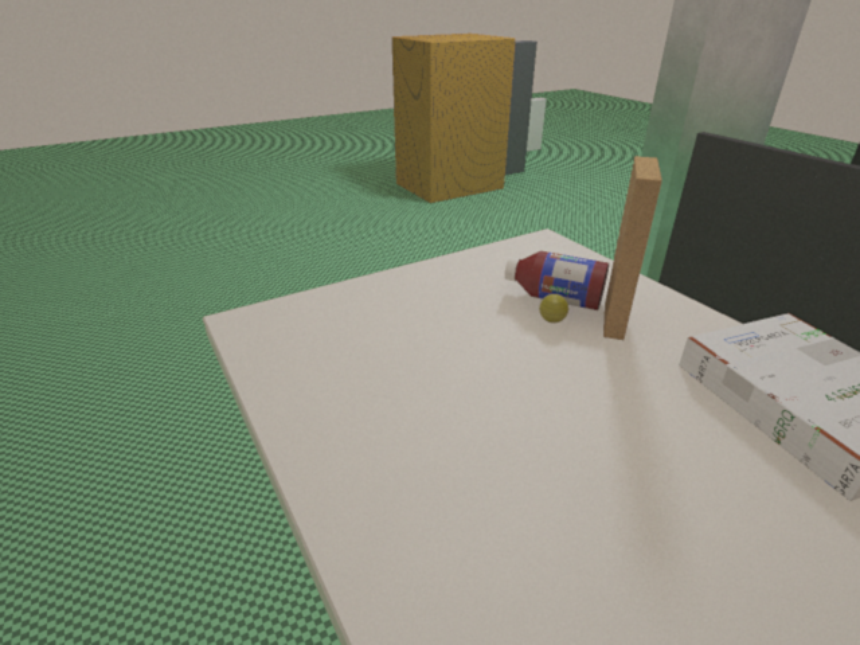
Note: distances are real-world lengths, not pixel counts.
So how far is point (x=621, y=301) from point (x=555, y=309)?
7.2cm
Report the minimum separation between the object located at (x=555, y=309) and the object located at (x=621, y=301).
4.2cm
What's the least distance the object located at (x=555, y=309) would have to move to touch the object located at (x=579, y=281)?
0.9cm
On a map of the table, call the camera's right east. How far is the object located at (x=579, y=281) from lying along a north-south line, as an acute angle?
65°
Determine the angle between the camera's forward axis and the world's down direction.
58°
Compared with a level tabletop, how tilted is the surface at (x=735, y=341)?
0°
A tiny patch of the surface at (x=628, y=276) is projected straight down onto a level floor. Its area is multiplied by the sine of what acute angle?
0°
